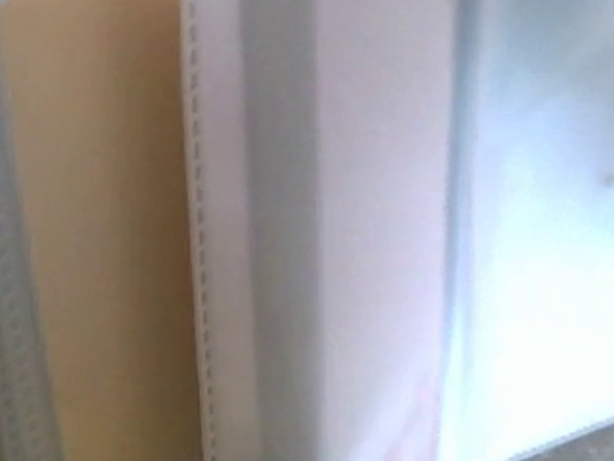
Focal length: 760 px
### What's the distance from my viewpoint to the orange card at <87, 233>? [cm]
The orange card at <87, 233> sits about 8.5cm away.

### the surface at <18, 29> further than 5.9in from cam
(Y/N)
N

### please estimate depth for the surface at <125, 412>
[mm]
94mm from the camera.

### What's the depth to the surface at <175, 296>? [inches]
I'd estimate 3.7in.

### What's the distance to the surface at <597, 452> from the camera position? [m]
The surface at <597, 452> sits about 0.191m away.

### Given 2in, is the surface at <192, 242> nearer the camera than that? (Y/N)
N

